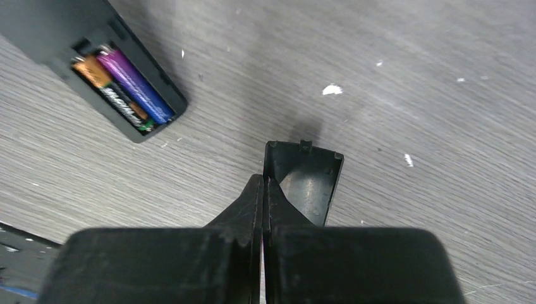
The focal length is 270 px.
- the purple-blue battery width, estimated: 1.0 centimetres.
